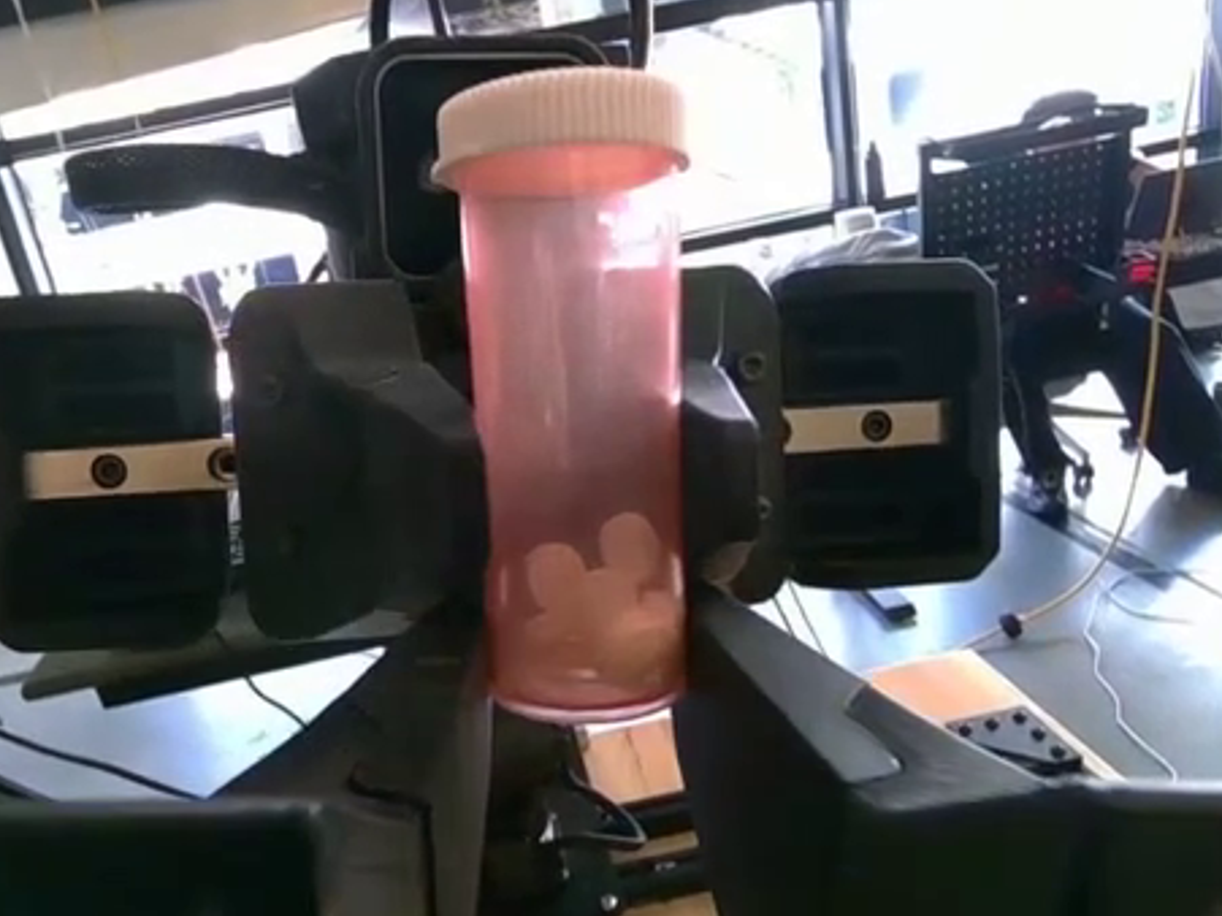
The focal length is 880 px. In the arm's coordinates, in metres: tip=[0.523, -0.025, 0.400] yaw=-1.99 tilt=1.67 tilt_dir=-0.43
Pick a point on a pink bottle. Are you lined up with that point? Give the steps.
Pink bottle: pixel (564, 139)
Where the gripper would land if lowered straight down: (586, 615)
Error right in the image ≈ 0.005 m, ignoring height (the point only appears left of the landing spot because of the viewpoint)
Error up in the image ≈ -0.009 m, ignoring height (the point only appears above the landing spot because of the viewpoint)
Image right, in the arm's axes = (cos(yaw), sin(yaw)) = (cos(-1.99), sin(-1.99)) = (-0.407, -0.913)
Image up, in the arm's axes = (-sin(yaw), cos(yaw)) = (0.913, -0.407)
Move = error right × image right + error up × image up = 0.005 × (-0.407, -0.913) + (-0.009) × (0.913, -0.407) = (-0.010, -0.001) m
New position = tip + move = (0.523, -0.025) + (-0.010, -0.001) = (0.513, -0.026) m
Length of the move = √((-0.010)² + (-0.001)²) = 0.010 m
Lined up (within 0.02 m)? 0.010 < 0.02, so yes
